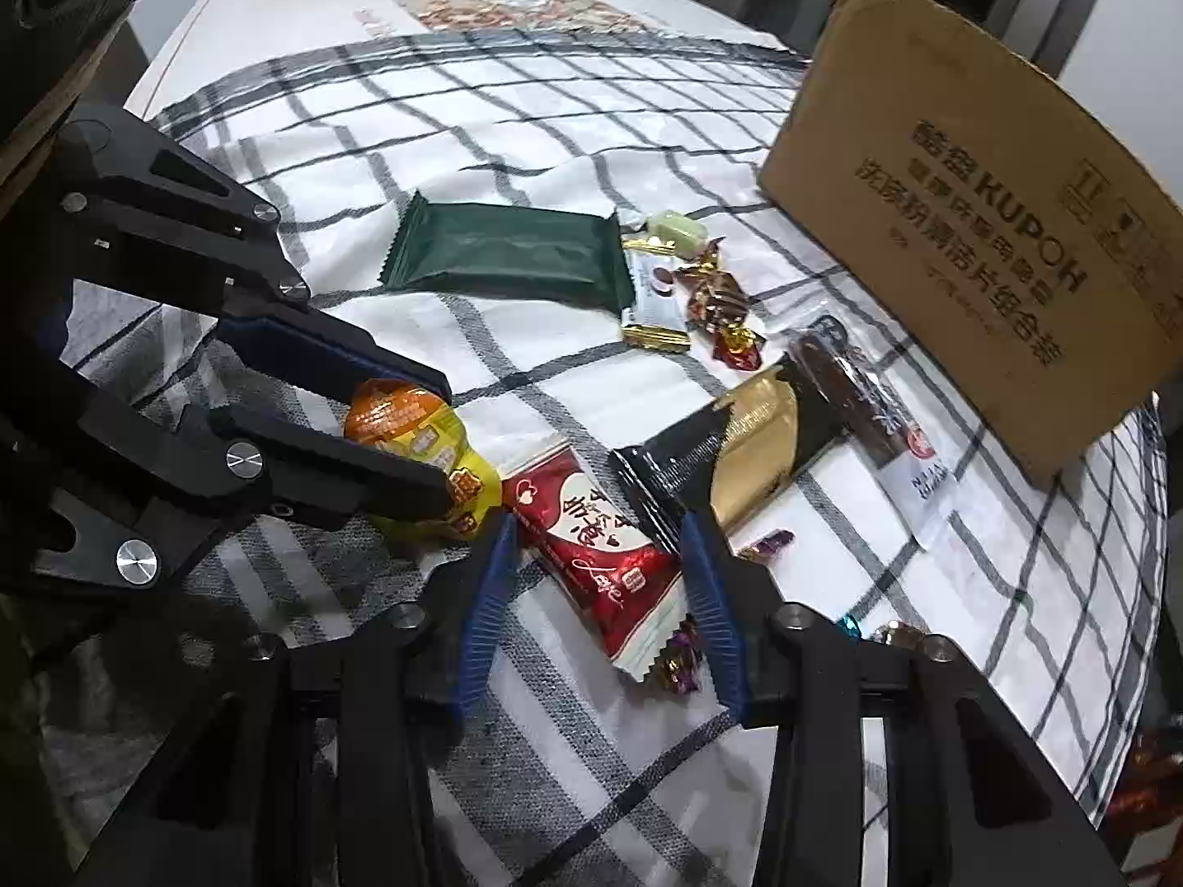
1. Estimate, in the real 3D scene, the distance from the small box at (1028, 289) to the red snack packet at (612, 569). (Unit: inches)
8.2in
